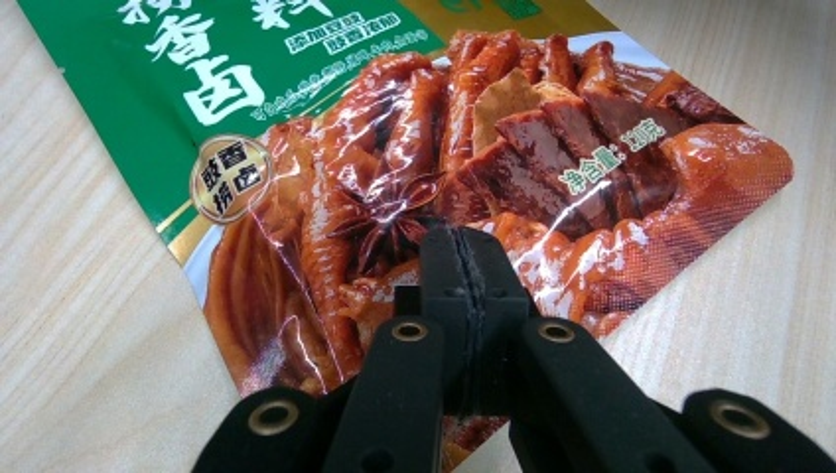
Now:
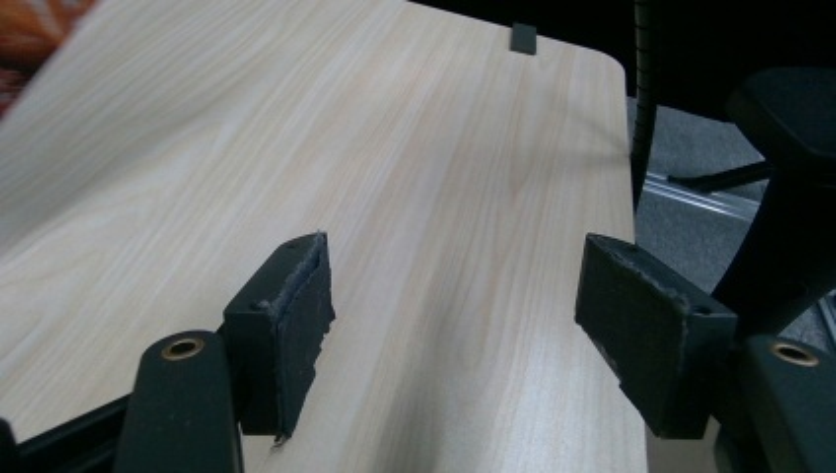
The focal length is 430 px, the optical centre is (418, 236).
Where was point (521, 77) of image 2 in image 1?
out of view
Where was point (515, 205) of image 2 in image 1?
out of view
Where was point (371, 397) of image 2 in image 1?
out of view
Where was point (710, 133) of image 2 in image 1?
out of view
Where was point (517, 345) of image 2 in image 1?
out of view
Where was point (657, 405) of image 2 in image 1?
on the gripper
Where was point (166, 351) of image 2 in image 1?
on the gripper
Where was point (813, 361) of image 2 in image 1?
on the gripper
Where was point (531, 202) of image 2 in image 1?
out of view
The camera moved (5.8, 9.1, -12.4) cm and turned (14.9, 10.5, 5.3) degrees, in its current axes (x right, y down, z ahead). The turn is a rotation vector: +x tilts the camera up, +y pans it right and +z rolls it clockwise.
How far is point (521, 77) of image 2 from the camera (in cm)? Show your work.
Same point in image 1: out of view, so can't triangulate
Estimated depth ≈ 31.0 cm
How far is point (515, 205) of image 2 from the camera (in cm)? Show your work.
Same point in image 1: out of view, so can't triangulate
Estimated depth ≈ 22.7 cm
